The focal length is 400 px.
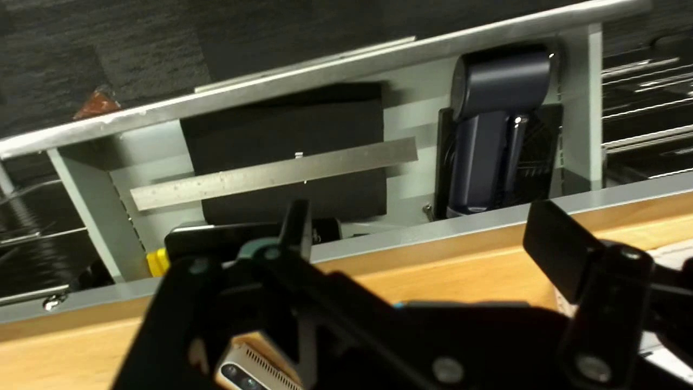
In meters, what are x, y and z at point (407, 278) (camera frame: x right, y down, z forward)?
(0.050, 0.069, 0.334)

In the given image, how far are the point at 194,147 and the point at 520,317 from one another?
0.430 metres

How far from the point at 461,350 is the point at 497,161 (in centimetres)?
38.9

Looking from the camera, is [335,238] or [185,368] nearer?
[185,368]

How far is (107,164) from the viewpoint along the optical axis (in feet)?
1.562

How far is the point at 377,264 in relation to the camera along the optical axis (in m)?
0.347

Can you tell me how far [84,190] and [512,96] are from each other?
467 mm

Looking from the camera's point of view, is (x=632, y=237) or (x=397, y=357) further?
(x=632, y=237)

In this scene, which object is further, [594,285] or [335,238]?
[335,238]

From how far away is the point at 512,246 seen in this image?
33.1 centimetres

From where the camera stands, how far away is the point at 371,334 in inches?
3.03

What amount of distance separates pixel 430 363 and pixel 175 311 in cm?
5.7

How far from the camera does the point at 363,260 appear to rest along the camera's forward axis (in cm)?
35.7

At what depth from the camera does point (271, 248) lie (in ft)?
0.377

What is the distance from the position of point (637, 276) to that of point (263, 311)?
4.03 inches

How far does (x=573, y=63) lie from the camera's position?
445 mm

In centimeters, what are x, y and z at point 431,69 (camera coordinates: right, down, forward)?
(9.3, -14.1, 44.4)

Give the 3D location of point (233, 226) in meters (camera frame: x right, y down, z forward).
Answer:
(-0.129, 0.034, 0.447)

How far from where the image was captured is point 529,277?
1.083ft

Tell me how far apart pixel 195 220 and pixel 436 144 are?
0.299m

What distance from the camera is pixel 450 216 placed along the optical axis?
451 millimetres
